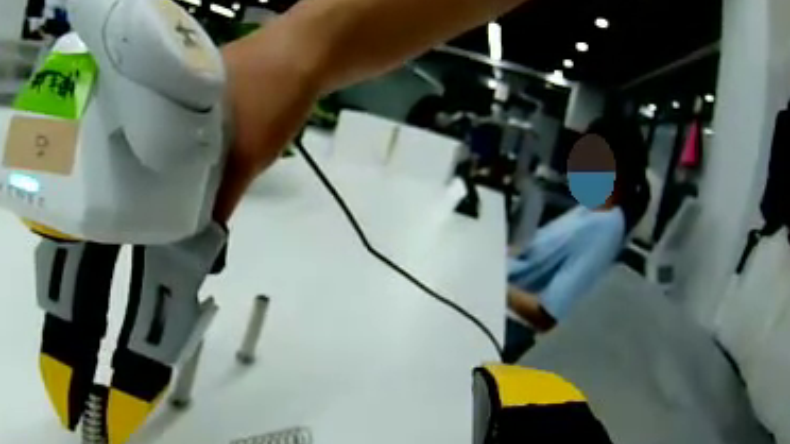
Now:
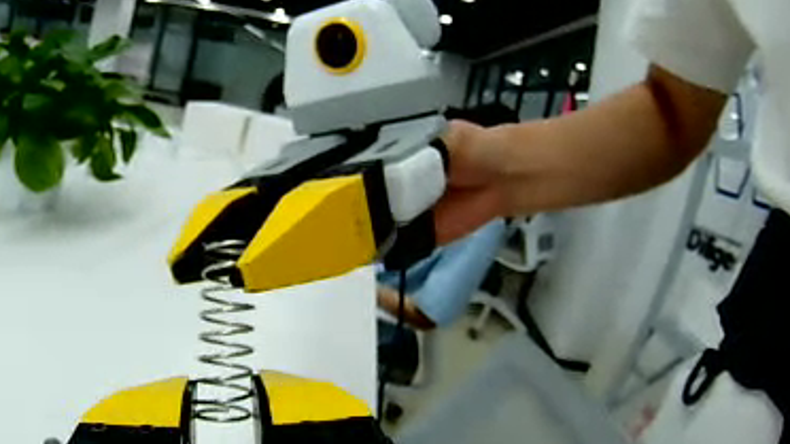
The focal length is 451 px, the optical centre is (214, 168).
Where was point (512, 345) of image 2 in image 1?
[616, 272]
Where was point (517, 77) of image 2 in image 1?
[650, 110]
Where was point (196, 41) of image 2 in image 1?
hidden
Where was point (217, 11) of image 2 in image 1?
hidden
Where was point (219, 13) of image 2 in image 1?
hidden
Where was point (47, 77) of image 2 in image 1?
hidden
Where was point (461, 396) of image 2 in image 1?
[576, 318]
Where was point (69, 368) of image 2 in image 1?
[256, 281]
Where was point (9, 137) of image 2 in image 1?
hidden
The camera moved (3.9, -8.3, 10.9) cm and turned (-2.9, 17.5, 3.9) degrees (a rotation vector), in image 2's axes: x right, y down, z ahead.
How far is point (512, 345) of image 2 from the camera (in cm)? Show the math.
In image 1: (616, 272)
Lens distortion: too large to triangulate
Depth by eye ≈ 28.1 cm
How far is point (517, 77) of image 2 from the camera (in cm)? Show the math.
In image 1: (650, 110)
Lens distortion: too large to triangulate
Depth by eye ≈ 436.4 cm
